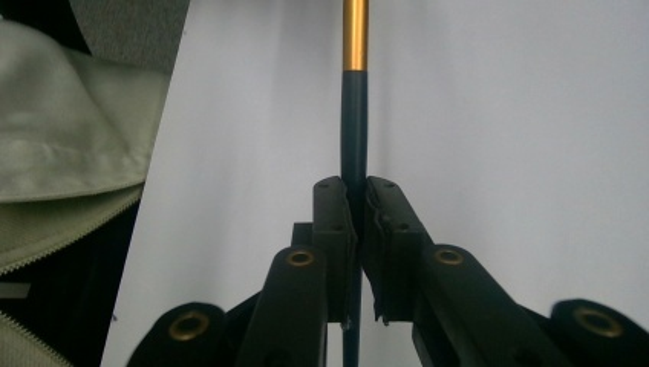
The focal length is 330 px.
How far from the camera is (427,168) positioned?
23.5 cm

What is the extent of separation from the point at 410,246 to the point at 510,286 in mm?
187

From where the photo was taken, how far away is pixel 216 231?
0.676ft

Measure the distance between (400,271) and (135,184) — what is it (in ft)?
0.74

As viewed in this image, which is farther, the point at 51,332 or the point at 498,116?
the point at 498,116

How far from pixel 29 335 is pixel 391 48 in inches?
11.90

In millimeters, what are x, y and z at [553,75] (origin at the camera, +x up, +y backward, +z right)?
(89, -273, 189)

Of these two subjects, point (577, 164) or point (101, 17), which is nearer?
point (577, 164)

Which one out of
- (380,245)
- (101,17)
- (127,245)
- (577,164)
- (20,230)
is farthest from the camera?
(101,17)

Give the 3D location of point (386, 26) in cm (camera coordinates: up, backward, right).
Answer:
(12.7, -26.8, 5.1)

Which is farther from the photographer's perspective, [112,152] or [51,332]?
[112,152]

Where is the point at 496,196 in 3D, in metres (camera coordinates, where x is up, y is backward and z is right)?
(-0.009, -0.235, 0.122)

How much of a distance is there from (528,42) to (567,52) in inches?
1.36

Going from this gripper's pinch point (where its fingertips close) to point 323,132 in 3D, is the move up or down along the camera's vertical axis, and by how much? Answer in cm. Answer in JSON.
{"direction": "up", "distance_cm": 4.3}

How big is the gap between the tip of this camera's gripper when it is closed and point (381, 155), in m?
0.13

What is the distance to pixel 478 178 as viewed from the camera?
237 millimetres

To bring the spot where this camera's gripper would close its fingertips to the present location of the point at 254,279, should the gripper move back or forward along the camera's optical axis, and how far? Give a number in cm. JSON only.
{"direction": "forward", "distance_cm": 8.8}

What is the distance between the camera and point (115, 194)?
23.3 cm

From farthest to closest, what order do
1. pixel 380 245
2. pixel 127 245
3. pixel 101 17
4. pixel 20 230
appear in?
pixel 101 17, pixel 127 245, pixel 20 230, pixel 380 245

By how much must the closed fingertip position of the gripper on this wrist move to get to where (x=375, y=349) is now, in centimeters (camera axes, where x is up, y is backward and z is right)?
(-9.2, -8.4, 2.2)

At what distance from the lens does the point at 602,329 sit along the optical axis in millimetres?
50

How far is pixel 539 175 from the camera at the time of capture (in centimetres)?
24.4

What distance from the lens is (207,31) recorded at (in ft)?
0.82

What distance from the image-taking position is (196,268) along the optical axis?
0.20 meters

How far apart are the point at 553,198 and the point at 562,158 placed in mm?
35

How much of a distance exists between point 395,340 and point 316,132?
0.14m

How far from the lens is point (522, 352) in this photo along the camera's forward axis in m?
0.04
